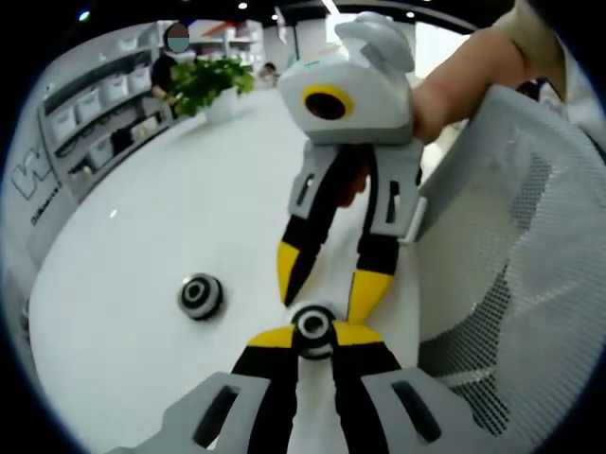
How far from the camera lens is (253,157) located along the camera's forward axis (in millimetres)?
351

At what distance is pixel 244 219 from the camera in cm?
23.1

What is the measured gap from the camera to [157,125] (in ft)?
5.31

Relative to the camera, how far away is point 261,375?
0.209 feet

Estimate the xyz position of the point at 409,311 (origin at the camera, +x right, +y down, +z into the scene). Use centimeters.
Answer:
(8.1, 6.4, 14.1)

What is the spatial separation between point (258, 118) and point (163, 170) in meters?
0.35

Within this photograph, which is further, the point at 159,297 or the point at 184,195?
the point at 184,195

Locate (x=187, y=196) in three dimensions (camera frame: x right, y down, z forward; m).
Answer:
(-0.203, -0.060, 0.287)

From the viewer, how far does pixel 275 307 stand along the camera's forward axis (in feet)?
0.51

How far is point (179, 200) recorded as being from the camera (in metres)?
0.28

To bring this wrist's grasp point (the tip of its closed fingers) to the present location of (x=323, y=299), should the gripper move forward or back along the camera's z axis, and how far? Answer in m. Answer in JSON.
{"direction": "forward", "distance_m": 0.042}

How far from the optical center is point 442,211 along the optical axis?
0.20 m

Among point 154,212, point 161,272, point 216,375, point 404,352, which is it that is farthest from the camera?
point 154,212

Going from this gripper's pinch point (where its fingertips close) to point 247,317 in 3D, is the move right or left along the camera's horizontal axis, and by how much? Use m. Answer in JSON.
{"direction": "left", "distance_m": 0.055}

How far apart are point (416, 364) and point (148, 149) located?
107.9cm

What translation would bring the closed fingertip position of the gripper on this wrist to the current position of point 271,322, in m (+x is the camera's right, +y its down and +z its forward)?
(-0.034, 0.013, 0.031)

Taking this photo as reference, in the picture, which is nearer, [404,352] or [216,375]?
[216,375]

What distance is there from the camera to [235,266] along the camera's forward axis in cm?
18.6

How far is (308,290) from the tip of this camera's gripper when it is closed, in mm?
49

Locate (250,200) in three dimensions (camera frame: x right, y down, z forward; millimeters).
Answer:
(-79, -43, 257)

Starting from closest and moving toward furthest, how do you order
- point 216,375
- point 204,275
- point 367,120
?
point 216,375 → point 367,120 → point 204,275

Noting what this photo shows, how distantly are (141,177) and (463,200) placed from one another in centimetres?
69.5

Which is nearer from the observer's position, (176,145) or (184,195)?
(184,195)

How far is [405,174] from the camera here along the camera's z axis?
0.11 m

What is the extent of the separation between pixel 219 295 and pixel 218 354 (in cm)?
5.0

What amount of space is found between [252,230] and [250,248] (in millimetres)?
26

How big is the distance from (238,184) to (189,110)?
570 millimetres
